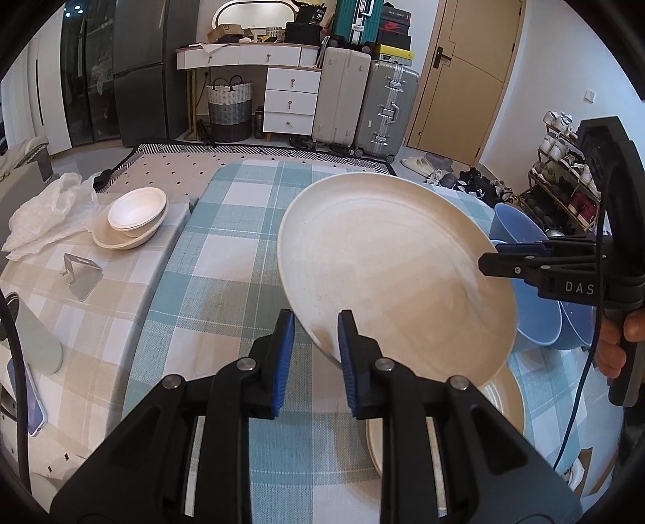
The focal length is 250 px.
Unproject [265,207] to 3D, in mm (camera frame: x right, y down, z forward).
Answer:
(-82, -72, 393)

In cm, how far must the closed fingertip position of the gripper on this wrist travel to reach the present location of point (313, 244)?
5.8

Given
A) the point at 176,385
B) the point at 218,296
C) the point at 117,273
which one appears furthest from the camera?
the point at 117,273

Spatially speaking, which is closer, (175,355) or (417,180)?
(175,355)

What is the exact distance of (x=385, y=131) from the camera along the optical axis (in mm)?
1522

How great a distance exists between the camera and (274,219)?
0.375m

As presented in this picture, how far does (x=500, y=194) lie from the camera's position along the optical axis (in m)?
1.612

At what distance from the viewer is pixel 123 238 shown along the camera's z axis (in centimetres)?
36.9

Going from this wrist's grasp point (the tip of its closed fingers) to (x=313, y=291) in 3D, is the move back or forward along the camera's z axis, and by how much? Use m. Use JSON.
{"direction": "forward", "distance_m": 0.024}

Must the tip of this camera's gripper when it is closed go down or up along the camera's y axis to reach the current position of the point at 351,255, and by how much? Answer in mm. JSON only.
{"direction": "up", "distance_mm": 33}

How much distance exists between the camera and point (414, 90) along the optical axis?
1301mm

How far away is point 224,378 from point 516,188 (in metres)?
2.520

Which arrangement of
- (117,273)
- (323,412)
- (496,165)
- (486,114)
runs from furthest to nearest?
(496,165) → (486,114) → (117,273) → (323,412)

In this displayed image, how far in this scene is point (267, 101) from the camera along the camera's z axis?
1.401 metres

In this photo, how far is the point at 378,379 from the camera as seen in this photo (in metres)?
0.071

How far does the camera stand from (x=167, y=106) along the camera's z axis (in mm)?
1317

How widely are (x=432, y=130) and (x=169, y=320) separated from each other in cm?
248.1

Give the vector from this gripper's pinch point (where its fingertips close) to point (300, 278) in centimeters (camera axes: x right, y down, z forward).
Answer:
(-1.0, -1.8, 2.5)

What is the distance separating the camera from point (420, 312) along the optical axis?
162 millimetres

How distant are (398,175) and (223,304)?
159.6 cm

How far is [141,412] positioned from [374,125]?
5.839ft

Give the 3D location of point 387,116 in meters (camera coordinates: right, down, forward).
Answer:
(0.485, -0.915, 1.446)

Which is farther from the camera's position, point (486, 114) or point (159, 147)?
point (486, 114)

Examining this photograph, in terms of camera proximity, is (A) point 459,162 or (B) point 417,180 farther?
(A) point 459,162

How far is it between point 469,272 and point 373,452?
0.175 m

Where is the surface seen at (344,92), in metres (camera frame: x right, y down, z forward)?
(0.188, -1.033, 1.354)

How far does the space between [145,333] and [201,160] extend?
1.440 m
